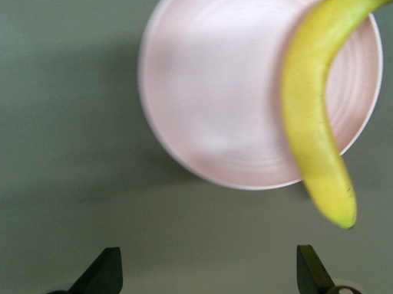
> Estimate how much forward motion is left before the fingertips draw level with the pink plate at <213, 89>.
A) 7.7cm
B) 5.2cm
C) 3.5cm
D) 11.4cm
D
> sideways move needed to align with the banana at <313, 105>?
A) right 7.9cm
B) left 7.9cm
A
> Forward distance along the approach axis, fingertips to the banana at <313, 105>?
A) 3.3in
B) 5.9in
A
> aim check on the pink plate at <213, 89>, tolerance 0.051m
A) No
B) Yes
A
